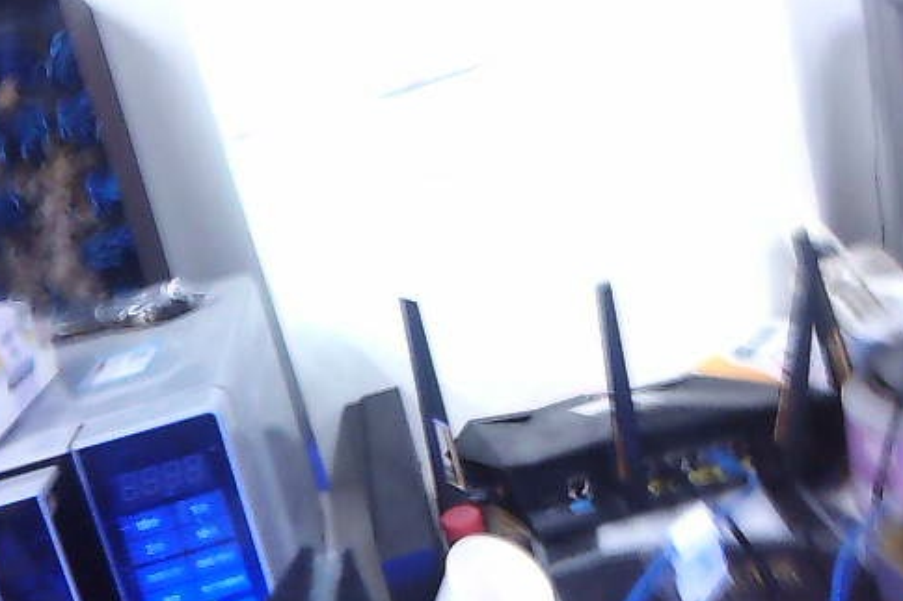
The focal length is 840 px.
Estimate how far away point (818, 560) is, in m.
0.568
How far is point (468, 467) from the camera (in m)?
0.685
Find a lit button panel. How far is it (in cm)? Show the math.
Location: (179, 559)
Edges: (112, 572), (250, 528)
Apparent span = sqrt((250 - 112)^2 + (572 - 528)^2) = 145 px
True span ≈ 7.5 cm
Depth = focal length * true span / apparent span = 840 * 7.5 / 145 = 43.4 cm
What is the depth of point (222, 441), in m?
0.451
